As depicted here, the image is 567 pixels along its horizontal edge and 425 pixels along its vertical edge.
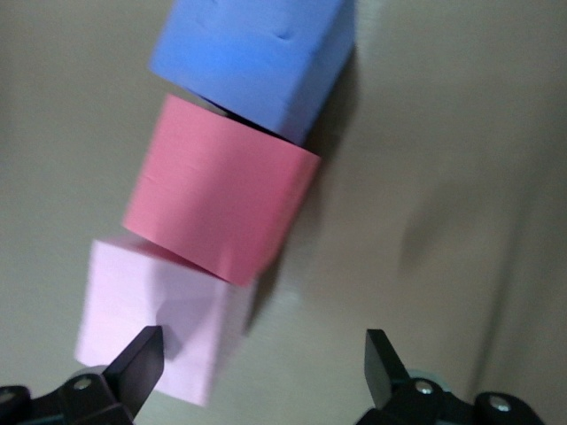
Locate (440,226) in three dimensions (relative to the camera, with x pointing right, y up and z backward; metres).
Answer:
(0.086, -0.006, -0.192)

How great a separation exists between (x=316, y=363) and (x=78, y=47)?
0.23 metres

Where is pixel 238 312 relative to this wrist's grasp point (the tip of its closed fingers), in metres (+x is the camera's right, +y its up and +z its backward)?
(-0.014, 0.013, -0.011)

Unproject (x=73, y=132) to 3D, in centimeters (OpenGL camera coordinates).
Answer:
(-12.4, 4.9, -19.9)

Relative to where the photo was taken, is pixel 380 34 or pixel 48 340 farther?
pixel 48 340

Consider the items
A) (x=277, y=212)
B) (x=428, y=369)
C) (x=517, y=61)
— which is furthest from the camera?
(x=428, y=369)

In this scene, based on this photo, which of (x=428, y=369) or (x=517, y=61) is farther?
(x=428, y=369)

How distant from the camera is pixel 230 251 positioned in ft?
0.46

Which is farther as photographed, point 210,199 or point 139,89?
point 139,89

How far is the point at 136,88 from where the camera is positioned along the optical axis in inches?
7.58

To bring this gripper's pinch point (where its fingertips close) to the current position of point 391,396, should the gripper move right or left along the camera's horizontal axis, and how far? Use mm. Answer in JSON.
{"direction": "right", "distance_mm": 45}

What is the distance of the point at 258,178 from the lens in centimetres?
13.5

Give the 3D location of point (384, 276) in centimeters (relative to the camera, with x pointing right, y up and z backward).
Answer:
(5.7, -3.5, -19.8)

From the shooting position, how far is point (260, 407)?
8.56 inches

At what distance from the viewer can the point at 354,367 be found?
208 mm

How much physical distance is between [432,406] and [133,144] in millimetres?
190

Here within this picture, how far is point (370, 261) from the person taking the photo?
0.648ft

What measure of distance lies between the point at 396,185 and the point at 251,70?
10.3cm

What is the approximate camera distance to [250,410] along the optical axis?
218 millimetres

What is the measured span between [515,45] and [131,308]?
0.741ft

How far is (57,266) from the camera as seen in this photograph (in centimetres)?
21.2

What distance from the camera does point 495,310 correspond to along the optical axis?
19.6cm

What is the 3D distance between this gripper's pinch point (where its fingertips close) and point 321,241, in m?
0.07

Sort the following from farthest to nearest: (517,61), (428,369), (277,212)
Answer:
(428,369), (517,61), (277,212)

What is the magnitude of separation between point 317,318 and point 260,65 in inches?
5.64

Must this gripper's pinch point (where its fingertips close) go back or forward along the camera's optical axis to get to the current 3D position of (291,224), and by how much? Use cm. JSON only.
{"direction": "forward", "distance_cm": 3.3}

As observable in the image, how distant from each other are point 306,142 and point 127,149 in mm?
104
